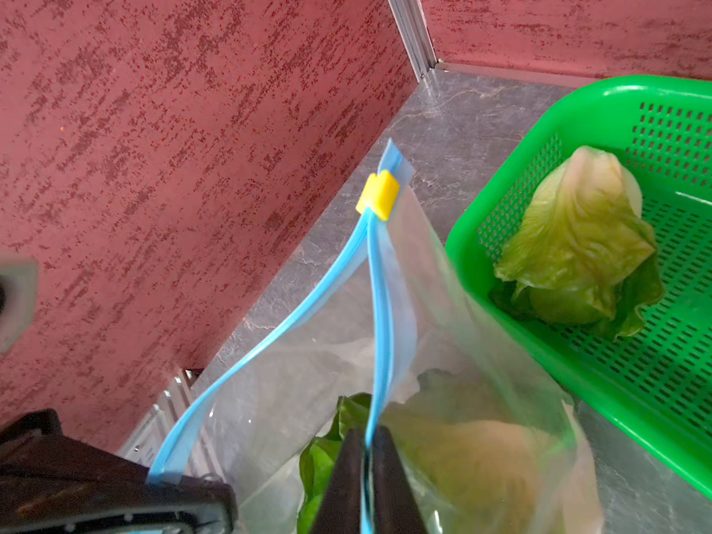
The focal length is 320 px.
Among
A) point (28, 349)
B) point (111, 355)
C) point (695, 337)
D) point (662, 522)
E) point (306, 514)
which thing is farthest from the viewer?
point (111, 355)

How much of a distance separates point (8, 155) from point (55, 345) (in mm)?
245

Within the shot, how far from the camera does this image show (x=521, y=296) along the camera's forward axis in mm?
293

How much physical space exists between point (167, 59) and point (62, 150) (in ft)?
0.511

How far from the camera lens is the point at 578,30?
1.354 feet

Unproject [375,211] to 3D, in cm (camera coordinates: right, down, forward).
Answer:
(0.6, -1.7, 10.3)

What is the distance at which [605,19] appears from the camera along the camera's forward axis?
383mm

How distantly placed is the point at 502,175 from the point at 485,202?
1.26 inches

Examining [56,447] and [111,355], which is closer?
[56,447]

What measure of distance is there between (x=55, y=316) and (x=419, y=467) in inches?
21.23

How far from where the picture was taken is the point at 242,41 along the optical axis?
0.437m

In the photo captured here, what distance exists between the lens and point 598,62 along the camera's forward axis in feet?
1.405

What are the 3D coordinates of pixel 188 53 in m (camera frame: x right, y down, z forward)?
(-0.211, -0.251, 0.406)

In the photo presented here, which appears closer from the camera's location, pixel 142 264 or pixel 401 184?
pixel 401 184

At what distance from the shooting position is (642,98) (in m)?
0.295

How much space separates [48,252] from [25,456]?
0.397 meters

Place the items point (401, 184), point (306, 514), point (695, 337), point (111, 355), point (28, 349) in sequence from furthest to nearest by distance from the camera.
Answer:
point (111, 355), point (28, 349), point (695, 337), point (306, 514), point (401, 184)

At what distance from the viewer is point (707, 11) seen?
31.7 cm

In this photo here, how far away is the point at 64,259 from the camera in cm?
41.7

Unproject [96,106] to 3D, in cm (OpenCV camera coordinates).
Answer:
(-29.9, -17.3, 37.4)

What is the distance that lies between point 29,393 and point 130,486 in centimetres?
52.5

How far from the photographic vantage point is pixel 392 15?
56.1 cm

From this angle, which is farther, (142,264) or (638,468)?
(142,264)
